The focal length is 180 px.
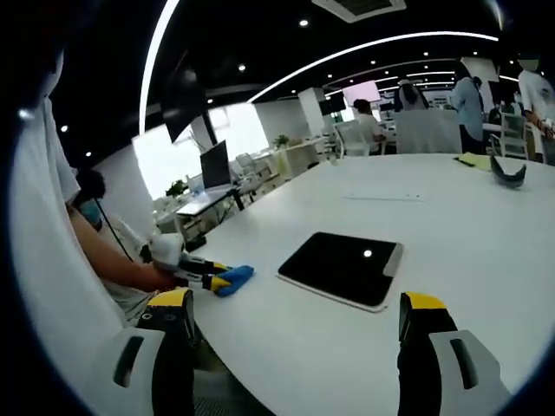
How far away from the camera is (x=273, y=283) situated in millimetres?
353

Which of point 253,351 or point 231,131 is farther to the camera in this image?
point 231,131

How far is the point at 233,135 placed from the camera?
4645 mm

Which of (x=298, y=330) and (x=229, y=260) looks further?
(x=229, y=260)

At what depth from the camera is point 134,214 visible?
284.8 centimetres

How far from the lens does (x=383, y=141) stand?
2.022 m

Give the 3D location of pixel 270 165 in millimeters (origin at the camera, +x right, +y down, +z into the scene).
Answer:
(-492, -1163, 4508)

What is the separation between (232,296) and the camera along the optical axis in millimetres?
347

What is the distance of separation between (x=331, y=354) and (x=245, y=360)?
12.9 cm

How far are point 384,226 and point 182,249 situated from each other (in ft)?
1.520

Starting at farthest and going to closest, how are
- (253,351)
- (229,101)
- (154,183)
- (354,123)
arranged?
(229,101), (154,183), (354,123), (253,351)

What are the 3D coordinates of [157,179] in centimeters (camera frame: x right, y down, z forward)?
(-305.8, -74.4, 337.7)

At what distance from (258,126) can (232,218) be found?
5.142 metres

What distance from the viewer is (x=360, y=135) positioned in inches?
77.50

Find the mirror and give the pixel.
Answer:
[342, 267]

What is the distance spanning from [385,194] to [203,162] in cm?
105.0

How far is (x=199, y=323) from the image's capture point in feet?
0.952

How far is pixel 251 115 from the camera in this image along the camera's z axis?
16.327ft
